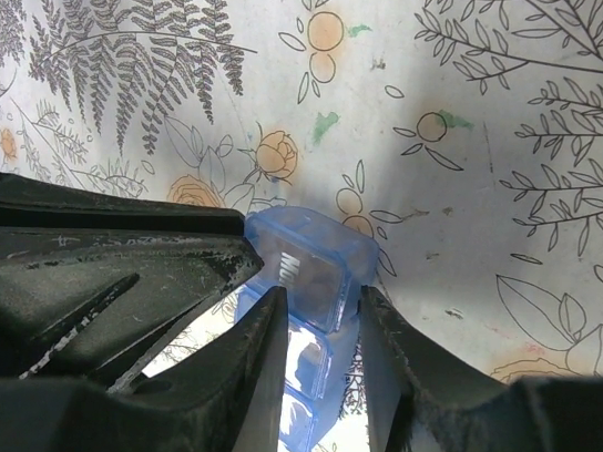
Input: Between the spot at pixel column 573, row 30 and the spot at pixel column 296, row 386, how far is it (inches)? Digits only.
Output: 4.9
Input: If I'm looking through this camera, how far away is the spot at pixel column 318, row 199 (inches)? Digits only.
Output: 6.3
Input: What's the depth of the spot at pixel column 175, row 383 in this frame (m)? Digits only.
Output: 0.077
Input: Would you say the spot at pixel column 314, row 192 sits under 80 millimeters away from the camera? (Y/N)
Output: N.
